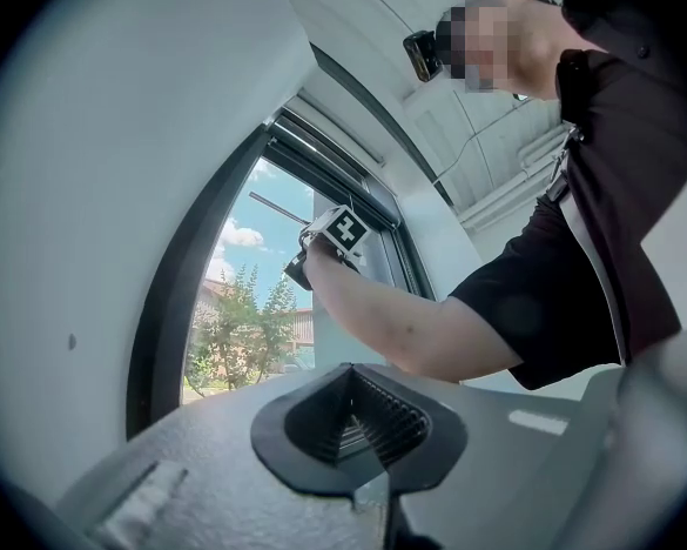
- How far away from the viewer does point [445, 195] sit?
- Roughly 1691 millimetres.
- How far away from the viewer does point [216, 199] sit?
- Roughly 248 millimetres.
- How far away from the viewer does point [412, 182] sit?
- Roughly 934 millimetres.
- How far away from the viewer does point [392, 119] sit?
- Roughly 1063 millimetres.
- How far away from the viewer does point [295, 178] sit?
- Roughly 589 millimetres.
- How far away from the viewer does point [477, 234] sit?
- Roughly 1941 millimetres.
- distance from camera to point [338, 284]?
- Roughly 244 millimetres.
